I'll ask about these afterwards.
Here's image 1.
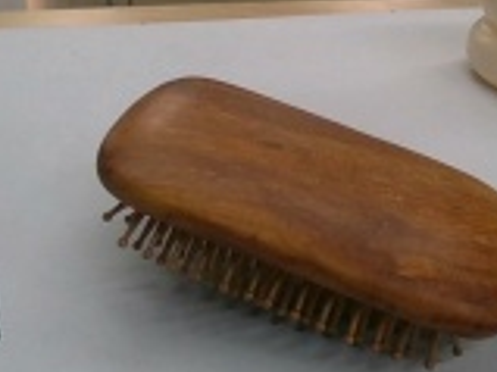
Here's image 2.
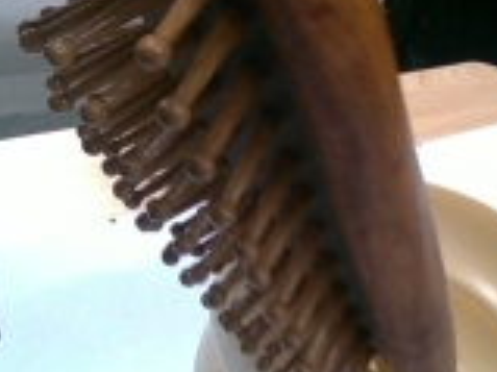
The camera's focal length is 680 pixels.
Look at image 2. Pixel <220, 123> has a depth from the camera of 7 cm.
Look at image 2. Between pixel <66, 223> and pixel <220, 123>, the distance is 25 cm.
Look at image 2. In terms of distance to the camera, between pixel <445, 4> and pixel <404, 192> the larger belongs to pixel <445, 4>.
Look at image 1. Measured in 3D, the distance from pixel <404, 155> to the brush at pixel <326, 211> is 5 cm.
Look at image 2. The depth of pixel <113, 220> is 31 cm.
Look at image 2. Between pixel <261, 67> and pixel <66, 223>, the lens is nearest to pixel <261, 67>.
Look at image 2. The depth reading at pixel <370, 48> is 6 cm.
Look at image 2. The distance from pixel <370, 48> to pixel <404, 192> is 2 cm.
